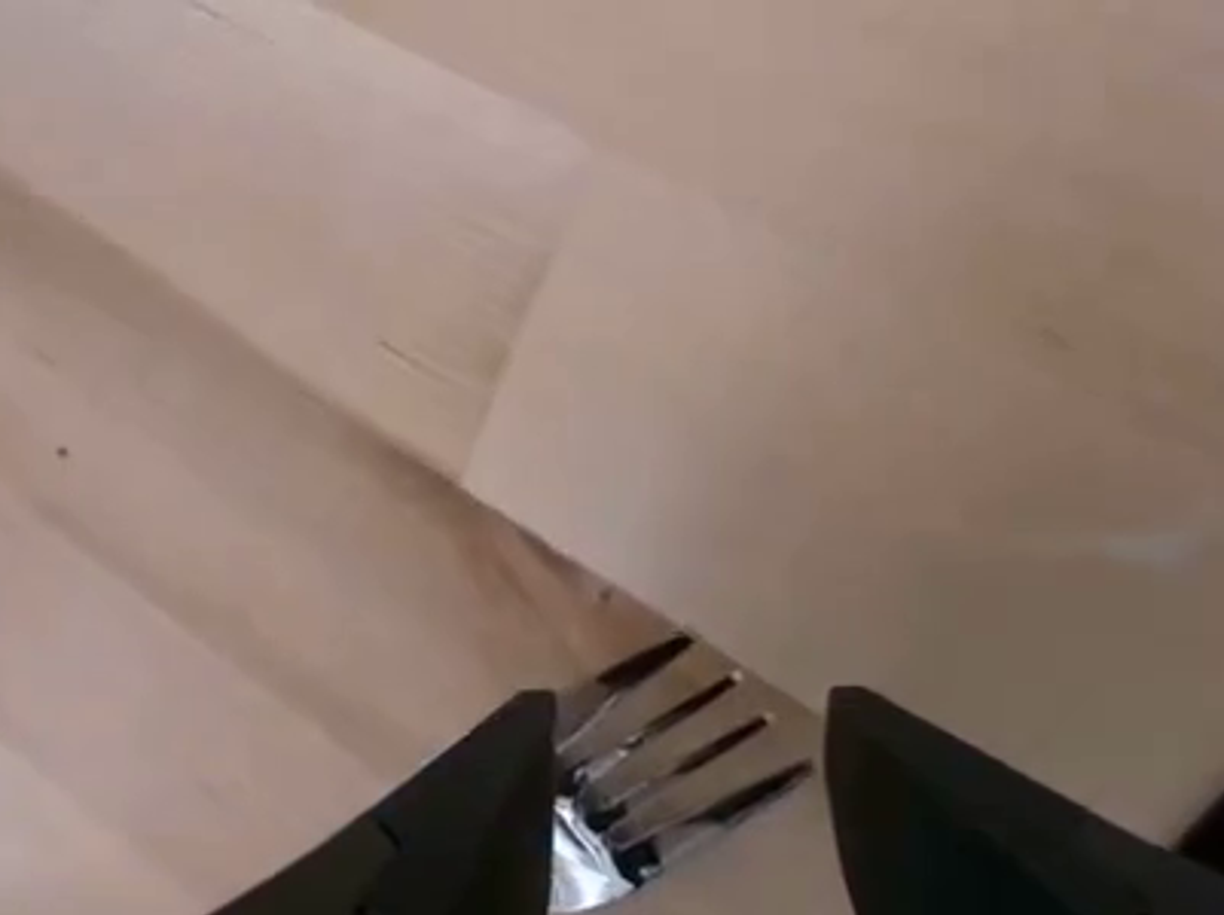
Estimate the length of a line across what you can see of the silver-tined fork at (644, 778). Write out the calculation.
True size ~ 2.5 cm
Edge pixels: (583, 685), (691, 851)
Apparent size = sqrt((691 - 583)**2 + (851 - 685)**2) = 198 px
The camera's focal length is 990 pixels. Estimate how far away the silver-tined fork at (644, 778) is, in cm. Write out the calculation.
Distance from the camera = focal length * true size / apparent size = 990 * 2.5 / 198 = 12.5 cm
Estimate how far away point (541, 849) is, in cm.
9.3
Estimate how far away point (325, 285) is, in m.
0.130
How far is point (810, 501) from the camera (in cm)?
10.9
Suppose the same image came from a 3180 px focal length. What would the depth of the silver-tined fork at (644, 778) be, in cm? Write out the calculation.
Distance from the camera = focal length * true size / apparent size = 3180 * 2.5 / 198 = 40.2 cm
